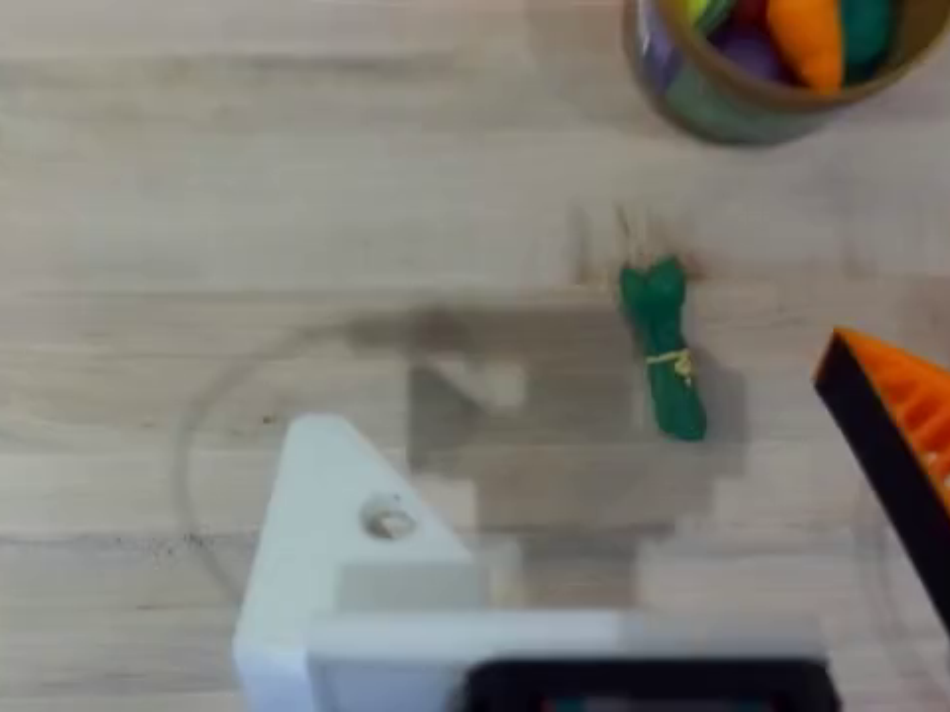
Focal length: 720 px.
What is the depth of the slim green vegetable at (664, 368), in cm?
40.1
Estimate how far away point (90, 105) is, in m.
0.452
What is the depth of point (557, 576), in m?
0.404
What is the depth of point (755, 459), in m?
0.411
